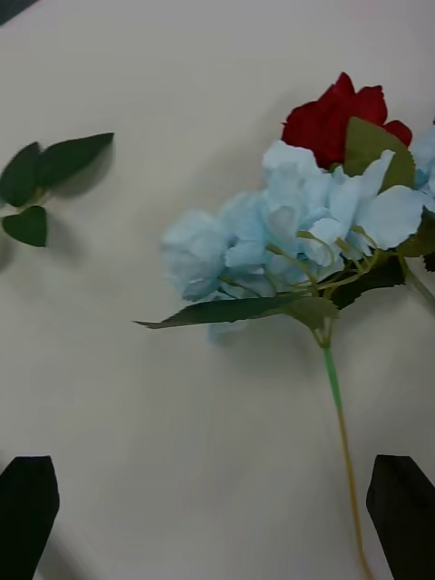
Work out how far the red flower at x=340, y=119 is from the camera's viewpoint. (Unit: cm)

23.6 cm

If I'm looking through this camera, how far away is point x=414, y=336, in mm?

273 mm

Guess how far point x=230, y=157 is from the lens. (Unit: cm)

30.2 cm

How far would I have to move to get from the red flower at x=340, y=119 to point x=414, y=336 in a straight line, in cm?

17.1 cm

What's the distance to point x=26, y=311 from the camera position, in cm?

26.5 cm

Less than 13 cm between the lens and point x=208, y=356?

No

